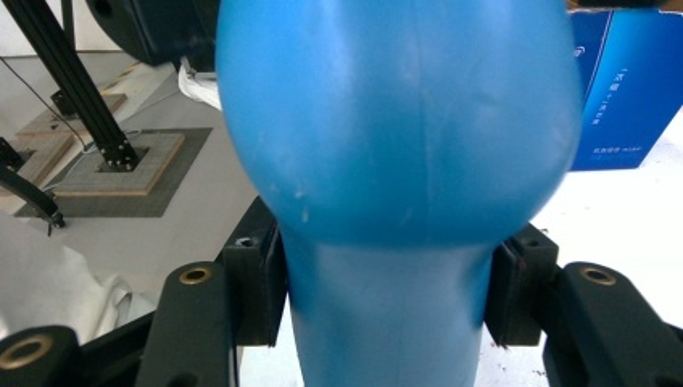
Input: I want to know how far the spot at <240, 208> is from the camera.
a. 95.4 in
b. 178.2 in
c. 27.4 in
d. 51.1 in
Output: d
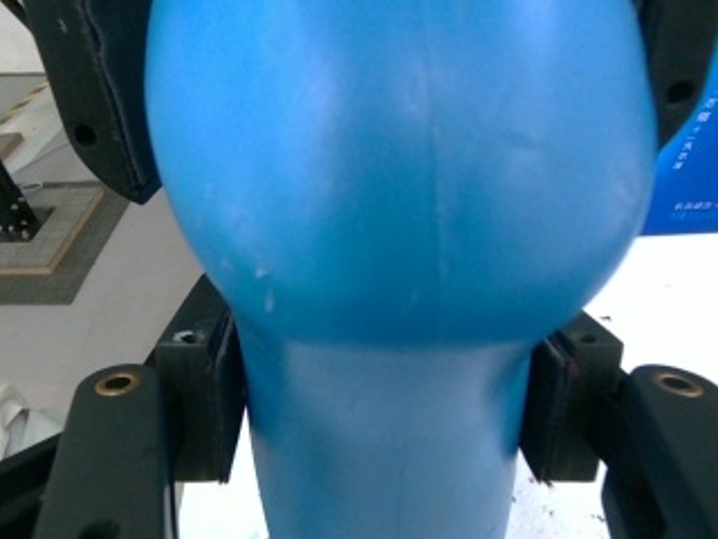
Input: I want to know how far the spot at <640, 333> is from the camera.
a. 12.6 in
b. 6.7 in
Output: a
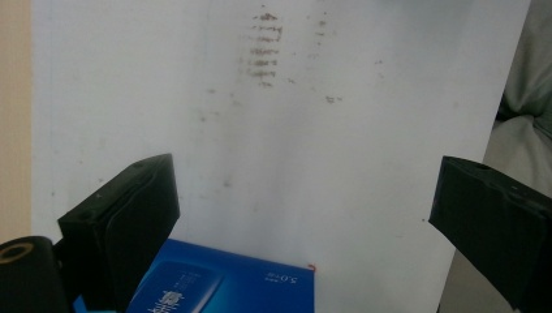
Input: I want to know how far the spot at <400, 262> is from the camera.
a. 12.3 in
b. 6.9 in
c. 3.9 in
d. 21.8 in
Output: a
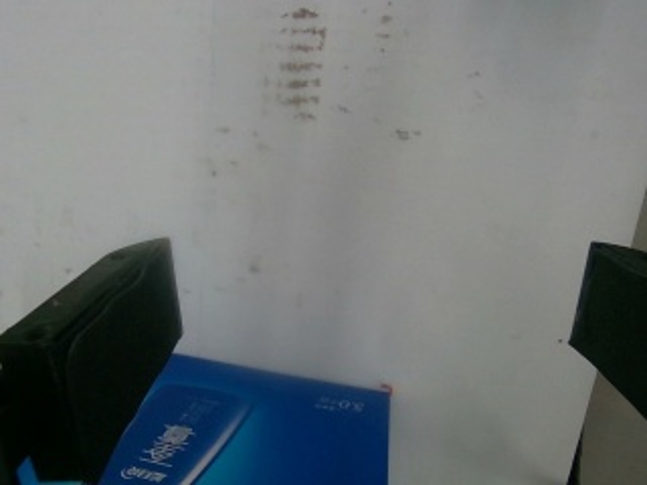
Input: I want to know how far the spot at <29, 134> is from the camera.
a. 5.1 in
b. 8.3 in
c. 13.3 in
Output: c
